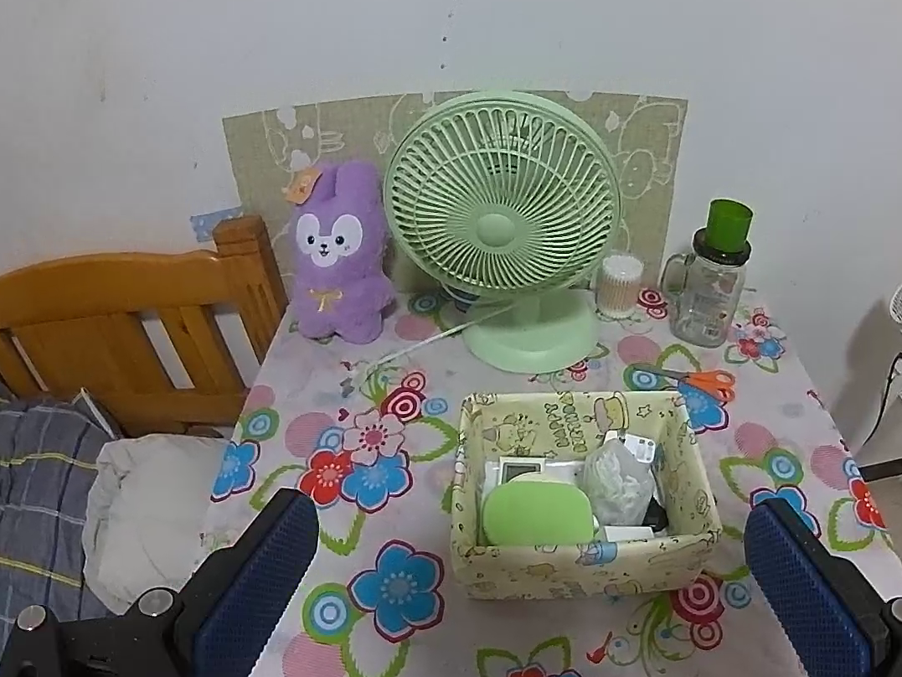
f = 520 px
If a robot asked for the item further right, in the camera's view, chose wrongly, which did it take, the bottle @ (705, 287) or the green fan @ (501, 193)?
Answer: The green fan.
Does moving the purple plush @ (342, 291) a short way to the right in the image take it farther from the green fan @ (501, 193)?
Answer: No.
